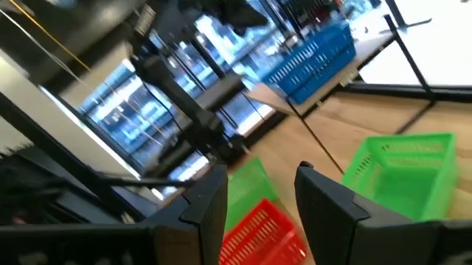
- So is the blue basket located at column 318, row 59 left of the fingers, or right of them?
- The answer is right.
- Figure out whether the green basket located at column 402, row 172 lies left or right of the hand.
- Should be right.
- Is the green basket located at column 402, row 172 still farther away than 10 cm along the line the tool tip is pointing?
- yes
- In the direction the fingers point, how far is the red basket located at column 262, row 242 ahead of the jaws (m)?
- About 0.23 m, forward only.
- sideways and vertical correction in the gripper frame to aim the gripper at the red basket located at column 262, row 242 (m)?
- The sideways and vertical offset from the gripper's axis to the red basket located at column 262, row 242 is 0.03 m right and 0.27 m down.
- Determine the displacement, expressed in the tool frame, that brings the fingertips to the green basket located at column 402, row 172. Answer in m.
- Go 0.22 m right, 0.12 m down and 0.21 m forward.
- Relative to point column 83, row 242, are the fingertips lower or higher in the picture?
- In the picture, the fingertips appear higher than point column 83, row 242.
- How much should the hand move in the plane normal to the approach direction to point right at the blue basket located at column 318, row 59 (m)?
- Aligning the claw with the blue basket located at column 318, row 59 in the gripper's own frame takes 0.11 m right and 0.03 m up.
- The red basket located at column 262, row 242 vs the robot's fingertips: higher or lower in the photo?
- In the photo, the red basket located at column 262, row 242 appears lower than the robot's fingertips.
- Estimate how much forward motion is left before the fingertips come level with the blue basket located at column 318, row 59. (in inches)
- Approx. 11 in.
